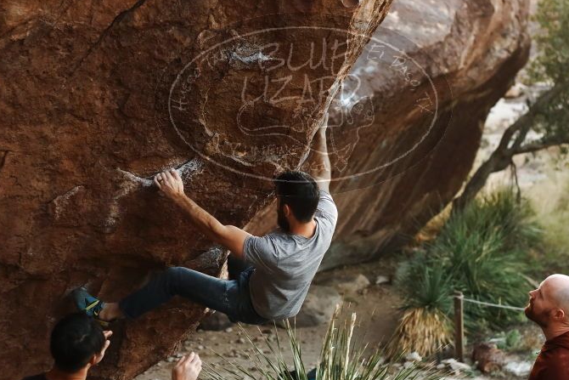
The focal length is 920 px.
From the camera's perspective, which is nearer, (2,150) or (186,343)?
(2,150)

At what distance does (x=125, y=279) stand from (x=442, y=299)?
4.55 metres

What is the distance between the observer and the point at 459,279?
9.32m

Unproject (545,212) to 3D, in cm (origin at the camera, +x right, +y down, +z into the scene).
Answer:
(341, 29, 1194)

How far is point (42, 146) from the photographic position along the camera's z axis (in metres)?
4.23

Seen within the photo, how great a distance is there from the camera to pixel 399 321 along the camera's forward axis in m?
8.92

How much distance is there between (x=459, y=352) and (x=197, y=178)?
4.49 meters

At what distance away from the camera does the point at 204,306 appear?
5035 mm

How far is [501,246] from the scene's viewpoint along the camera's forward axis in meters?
10.2

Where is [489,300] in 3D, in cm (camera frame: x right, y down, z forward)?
(206, 111, 917)

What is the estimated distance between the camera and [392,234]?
10084 mm

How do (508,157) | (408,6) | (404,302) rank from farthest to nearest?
(508,157) → (404,302) → (408,6)

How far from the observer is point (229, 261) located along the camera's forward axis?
4.93 m

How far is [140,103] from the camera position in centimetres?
424

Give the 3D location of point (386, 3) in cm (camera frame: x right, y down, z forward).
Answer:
(48, -87, 430)

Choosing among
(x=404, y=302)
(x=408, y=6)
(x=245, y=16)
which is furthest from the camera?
(x=404, y=302)

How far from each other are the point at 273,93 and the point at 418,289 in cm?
518

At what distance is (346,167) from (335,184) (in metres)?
0.31

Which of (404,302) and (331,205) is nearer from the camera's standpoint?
(331,205)

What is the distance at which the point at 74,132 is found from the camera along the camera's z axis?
14.0 feet

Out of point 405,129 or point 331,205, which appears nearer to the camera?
point 331,205

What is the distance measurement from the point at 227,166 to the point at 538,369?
1732mm

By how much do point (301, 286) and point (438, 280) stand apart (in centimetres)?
444
